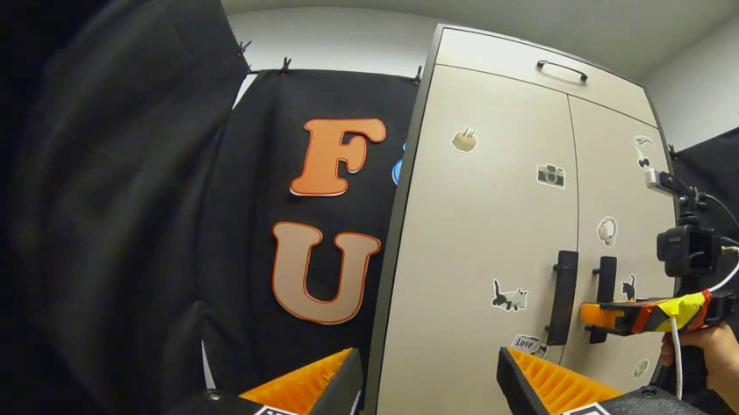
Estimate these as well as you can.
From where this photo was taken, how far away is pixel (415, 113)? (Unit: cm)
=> 40.5cm
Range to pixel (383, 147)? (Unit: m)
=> 0.885m
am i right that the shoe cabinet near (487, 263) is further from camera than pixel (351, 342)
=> no
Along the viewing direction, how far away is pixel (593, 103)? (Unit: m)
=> 0.380m
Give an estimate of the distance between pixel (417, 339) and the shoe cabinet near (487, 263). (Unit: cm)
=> 14.6cm
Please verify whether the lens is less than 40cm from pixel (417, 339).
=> yes
